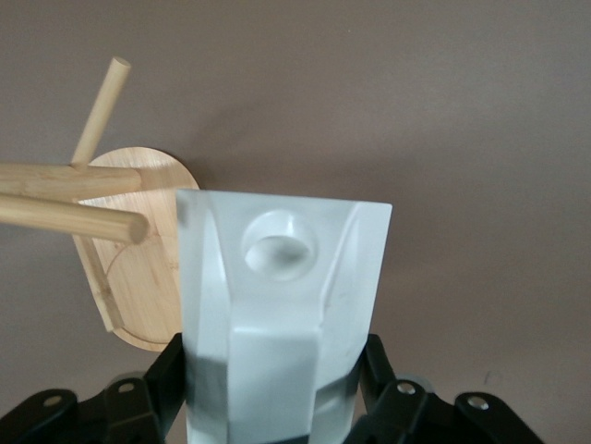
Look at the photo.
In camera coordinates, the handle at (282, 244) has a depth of 117 millimetres.
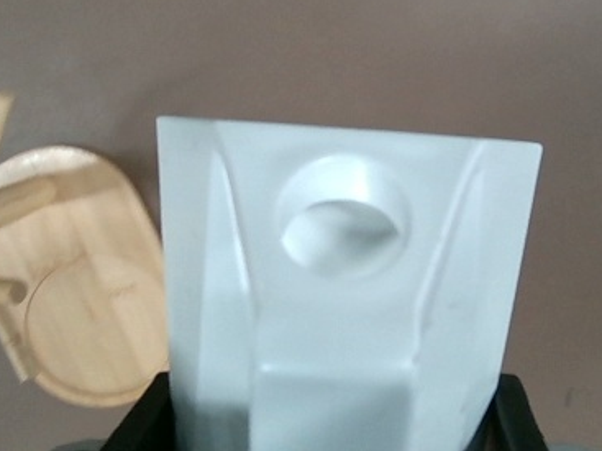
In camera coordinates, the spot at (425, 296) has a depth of 114 millimetres.
